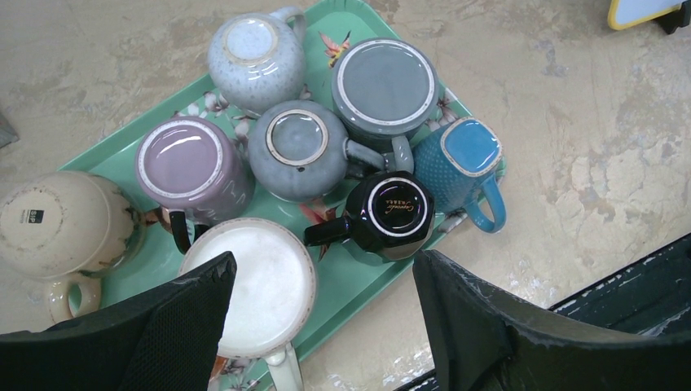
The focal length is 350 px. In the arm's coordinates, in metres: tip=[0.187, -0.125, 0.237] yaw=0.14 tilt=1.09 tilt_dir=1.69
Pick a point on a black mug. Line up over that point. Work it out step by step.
Black mug: at (387, 219)
Spot straight below the gripper: (331, 277)
Error right in the image ≈ 0.042 m
Error up in the image ≈ 0.041 m
Image right, in the arm's axes = (cos(yaw), sin(yaw)) = (cos(0.14), sin(0.14)) = (0.990, 0.140)
Image up, in the arm's axes = (-sin(yaw), cos(yaw)) = (-0.140, 0.990)
Move = error right × image right + error up × image up = 0.042 × (0.990, 0.140) + 0.041 × (-0.140, 0.990) = (0.036, 0.046) m
New position = tip + move = (0.187, -0.125) + (0.036, 0.046) = (0.223, -0.079) m
Distance to move = √(0.036² + 0.046²) = 0.058 m
Lined up before moving (within 0.02 m)? 0.058 ≥ 0.02, so no
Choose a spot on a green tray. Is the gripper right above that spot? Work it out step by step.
Green tray: at (354, 280)
Spot straight below the gripper: (331, 277)
Error right in the image ≈ 0.024 m
Error up in the image ≈ -0.003 m
Image right, in the arm's axes = (cos(yaw), sin(yaw)) = (cos(0.14), sin(0.14)) = (0.990, 0.140)
Image up, in the arm's axes = (-sin(yaw), cos(yaw)) = (-0.140, 0.990)
Move = error right × image right + error up × image up = 0.024 × (0.990, 0.140) + (-0.003) × (-0.140, 0.990) = (0.024, 0.000) m
New position = tip + move = (0.187, -0.125) + (0.024, 0.000) = (0.211, -0.125) m
Distance to move = √(0.024² + 0.000²) = 0.024 m
Lined up (within 0.02 m)? 0.024 ≥ 0.02, so no
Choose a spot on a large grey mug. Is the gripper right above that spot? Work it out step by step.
Large grey mug: at (385, 81)
Spot straight below the gripper: (331, 277)
Error right in the image ≈ 0.046 m
Error up in the image ≈ 0.176 m
Image right, in the arm's axes = (cos(yaw), sin(yaw)) = (cos(0.14), sin(0.14)) = (0.990, 0.140)
Image up, in the arm's axes = (-sin(yaw), cos(yaw)) = (-0.140, 0.990)
Move = error right × image right + error up × image up = 0.046 × (0.990, 0.140) + 0.176 × (-0.140, 0.990) = (0.021, 0.181) m
New position = tip + move = (0.187, -0.125) + (0.021, 0.181) = (0.208, 0.056) m
Distance to move = √(0.021² + 0.181²) = 0.182 m
Lined up (within 0.02 m)? 0.182 ≥ 0.02, so no
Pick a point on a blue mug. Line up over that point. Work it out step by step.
Blue mug: at (456, 155)
Spot straight below the gripper: (331, 277)
Error right in the image ≈ 0.102 m
Error up in the image ≈ 0.097 m
Image right, in the arm's axes = (cos(yaw), sin(yaw)) = (cos(0.14), sin(0.14)) = (0.990, 0.140)
Image up, in the arm's axes = (-sin(yaw), cos(yaw)) = (-0.140, 0.990)
Move = error right × image right + error up × image up = 0.102 × (0.990, 0.140) + 0.097 × (-0.140, 0.990) = (0.087, 0.110) m
New position = tip + move = (0.187, -0.125) + (0.087, 0.110) = (0.274, -0.015) m
Distance to move = √(0.087² + 0.110²) = 0.140 m
Lined up before moving (within 0.02 m)? 0.140 ≥ 0.02, so no
